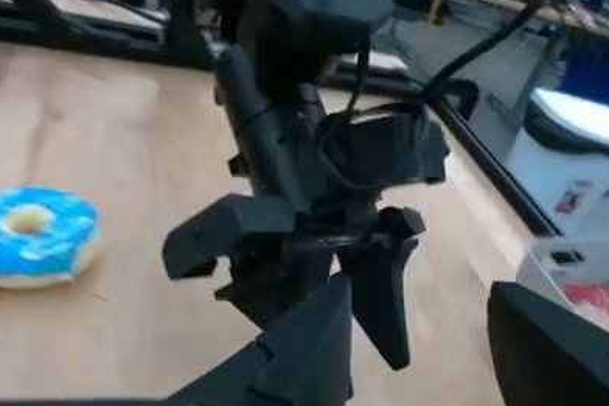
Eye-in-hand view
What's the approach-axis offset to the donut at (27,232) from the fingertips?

20.2 cm more.

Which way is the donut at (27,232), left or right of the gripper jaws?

I'd say left.

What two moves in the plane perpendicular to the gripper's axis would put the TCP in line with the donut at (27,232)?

Move the gripper 23.1 cm left and 6.9 cm down.

